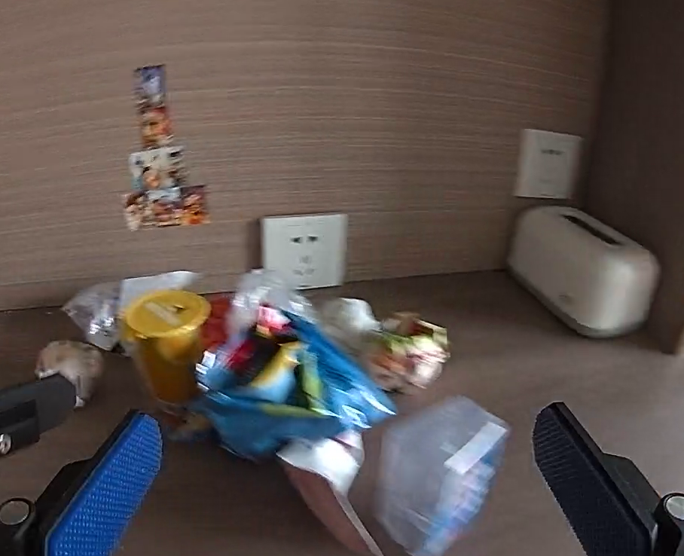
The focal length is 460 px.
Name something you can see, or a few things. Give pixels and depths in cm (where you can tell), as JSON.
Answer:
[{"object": "crumpled blue wrapper", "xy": [312, 393], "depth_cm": 25.7}, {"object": "pink-and-white packet", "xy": [337, 487]}, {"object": "clear plastic box", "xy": [441, 473]}, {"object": "white wall socket", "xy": [305, 249], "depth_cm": 48.5}, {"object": "yellow lidded cup", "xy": [164, 345], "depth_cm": 27.7}, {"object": "cream toaster", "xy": [582, 282], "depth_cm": 43.4}]

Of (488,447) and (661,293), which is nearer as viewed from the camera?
(488,447)

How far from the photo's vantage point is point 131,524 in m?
0.235

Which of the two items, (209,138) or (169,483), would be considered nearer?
(169,483)

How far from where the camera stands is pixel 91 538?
0.223 ft

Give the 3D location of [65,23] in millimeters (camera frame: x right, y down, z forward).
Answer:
(-255, -235, 323)

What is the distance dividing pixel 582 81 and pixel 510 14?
5.33 inches

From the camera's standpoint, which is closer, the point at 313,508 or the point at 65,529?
the point at 65,529

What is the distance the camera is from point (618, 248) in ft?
1.400

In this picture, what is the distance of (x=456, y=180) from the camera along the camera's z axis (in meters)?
0.503

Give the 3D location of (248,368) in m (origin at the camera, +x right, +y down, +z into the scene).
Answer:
(-0.056, 0.054, 0.267)

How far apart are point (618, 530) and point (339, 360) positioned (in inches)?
9.27

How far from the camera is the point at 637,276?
1.346ft

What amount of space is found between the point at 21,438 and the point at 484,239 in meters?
0.528

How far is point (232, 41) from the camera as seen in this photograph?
379 mm

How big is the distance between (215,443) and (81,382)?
0.116 m

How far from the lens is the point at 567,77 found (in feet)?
1.557

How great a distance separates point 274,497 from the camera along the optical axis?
0.267 m
